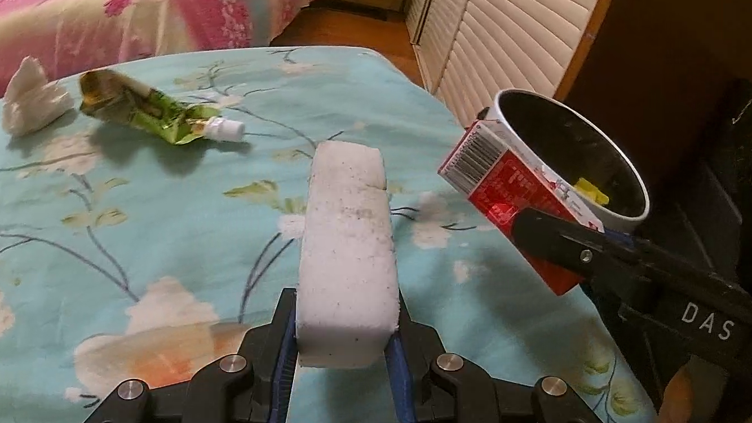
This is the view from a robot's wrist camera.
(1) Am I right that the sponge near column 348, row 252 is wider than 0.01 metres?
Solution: Yes.
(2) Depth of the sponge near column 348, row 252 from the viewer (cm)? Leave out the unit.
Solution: 10.6
